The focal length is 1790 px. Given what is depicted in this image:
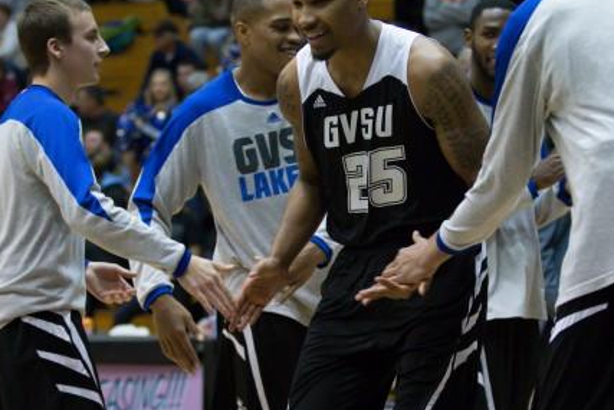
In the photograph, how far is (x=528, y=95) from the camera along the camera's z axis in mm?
4425

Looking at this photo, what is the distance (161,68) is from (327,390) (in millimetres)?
12432

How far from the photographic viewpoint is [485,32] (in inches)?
269

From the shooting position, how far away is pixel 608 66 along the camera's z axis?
4268mm

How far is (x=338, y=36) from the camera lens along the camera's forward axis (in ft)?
17.3

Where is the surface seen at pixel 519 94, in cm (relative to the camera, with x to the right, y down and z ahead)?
(53, -27, 442)

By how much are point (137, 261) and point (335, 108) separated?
0.80m

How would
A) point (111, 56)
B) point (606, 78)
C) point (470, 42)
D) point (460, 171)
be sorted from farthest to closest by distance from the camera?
point (111, 56), point (470, 42), point (460, 171), point (606, 78)

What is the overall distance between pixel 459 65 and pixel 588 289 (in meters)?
1.30

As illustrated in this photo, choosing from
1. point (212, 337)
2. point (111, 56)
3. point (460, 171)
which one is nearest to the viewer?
point (460, 171)

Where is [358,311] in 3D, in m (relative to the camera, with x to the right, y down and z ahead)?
(0.15, 0.32, 5.30)

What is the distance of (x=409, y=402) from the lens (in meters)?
5.17

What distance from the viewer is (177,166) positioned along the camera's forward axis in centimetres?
634

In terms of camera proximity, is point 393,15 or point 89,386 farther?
point 393,15

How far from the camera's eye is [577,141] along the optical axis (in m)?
4.30

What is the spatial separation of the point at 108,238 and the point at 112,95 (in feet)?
48.5

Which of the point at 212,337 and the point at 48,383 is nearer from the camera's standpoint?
the point at 48,383

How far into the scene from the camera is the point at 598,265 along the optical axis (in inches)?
165

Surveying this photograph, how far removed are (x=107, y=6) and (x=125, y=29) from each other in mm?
1207

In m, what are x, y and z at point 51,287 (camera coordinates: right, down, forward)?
(-0.79, 0.25, 5.53)

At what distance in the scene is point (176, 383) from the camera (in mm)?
11918

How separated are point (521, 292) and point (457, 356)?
4.88 ft

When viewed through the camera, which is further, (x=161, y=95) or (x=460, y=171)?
(x=161, y=95)
